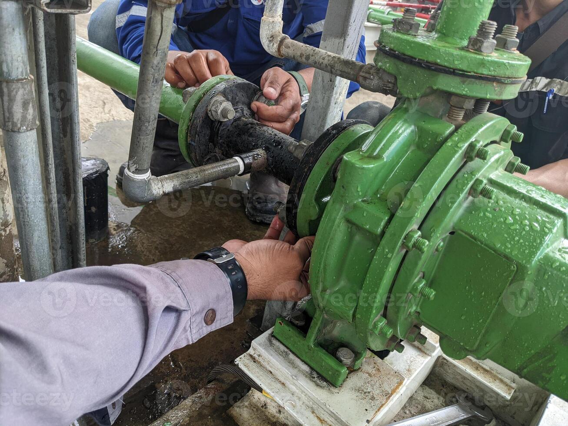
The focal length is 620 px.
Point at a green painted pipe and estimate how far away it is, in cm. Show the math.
Position in the image: (123, 77)
Opposite edges: (77, 49), (182, 109)
Size in pixels = sqrt((182 - 77)^2 + (109 - 49)^2) = 121 px
Real size ≈ 22.9 cm
Depth = focal length * real size / size in pixels = 620 * 22.9 / 121 = 117.3 cm
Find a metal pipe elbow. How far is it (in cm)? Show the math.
Position in the image: (272, 35)
Opposite edges: (269, 16), (276, 57)
Size in pixels = sqrt((276 - 269)^2 + (57 - 16)^2) = 42 px
Real size ≈ 6.0 cm
Depth = focal length * real size / size in pixels = 620 * 6.0 / 42 = 88.6 cm
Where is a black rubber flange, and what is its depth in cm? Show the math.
Position in the image: (443, 68)
Opposite edges: (377, 48), (523, 81)
Size in pixels = sqrt((523 - 377)^2 + (81 - 48)^2) = 150 px
Real size ≈ 16.6 cm
Depth = focal length * real size / size in pixels = 620 * 16.6 / 150 = 68.6 cm
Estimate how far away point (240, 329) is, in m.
1.270
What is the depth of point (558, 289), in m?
0.672
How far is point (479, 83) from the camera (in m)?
0.683
